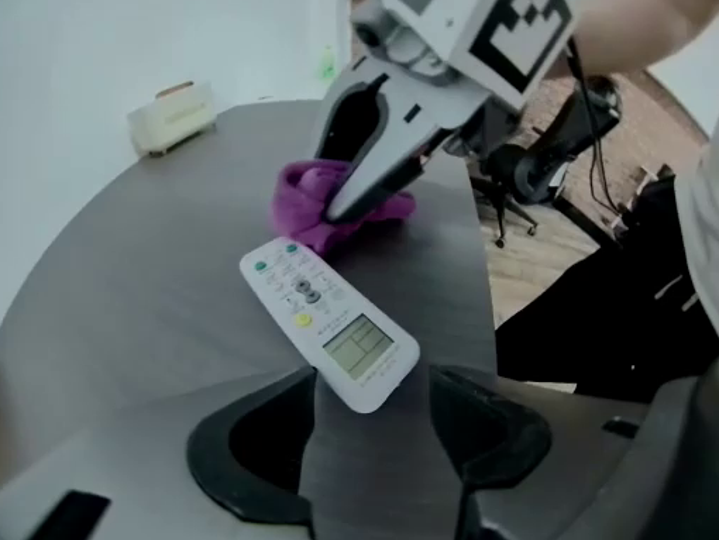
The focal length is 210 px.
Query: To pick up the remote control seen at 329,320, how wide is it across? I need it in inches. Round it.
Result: 2
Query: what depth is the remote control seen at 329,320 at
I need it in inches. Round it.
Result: 5
